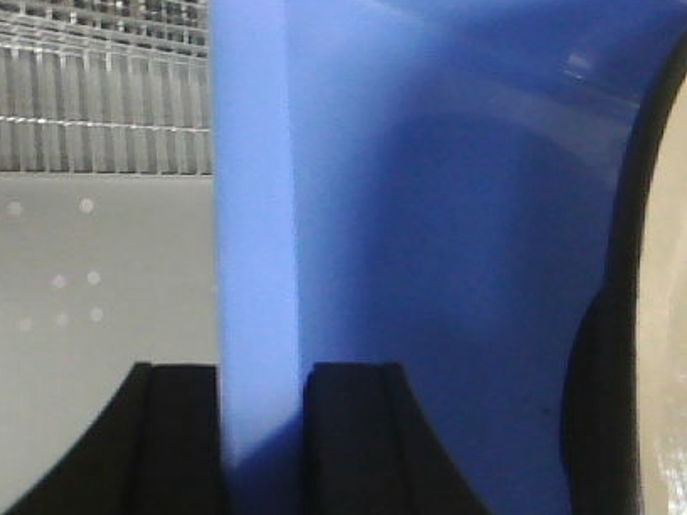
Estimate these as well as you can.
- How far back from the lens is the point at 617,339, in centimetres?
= 13.5
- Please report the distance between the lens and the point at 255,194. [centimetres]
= 11.2
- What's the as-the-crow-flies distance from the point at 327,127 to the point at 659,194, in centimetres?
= 6.5
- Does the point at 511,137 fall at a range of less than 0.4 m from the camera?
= yep
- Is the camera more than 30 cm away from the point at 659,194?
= nope
